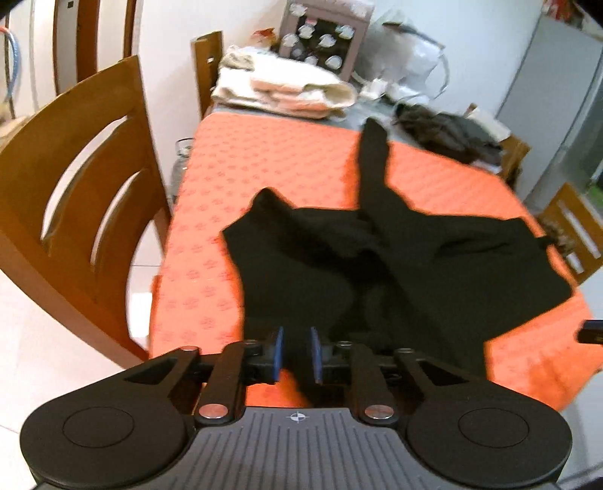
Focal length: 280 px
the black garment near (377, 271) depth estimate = 254 millimetres
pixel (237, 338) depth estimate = 207 millimetres
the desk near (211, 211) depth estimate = 290 millimetres
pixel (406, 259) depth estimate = 271 millimetres
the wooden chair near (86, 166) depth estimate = 306 millimetres
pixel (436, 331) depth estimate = 237 millimetres
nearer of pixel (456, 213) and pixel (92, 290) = pixel (92, 290)
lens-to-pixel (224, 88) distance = 456 millimetres
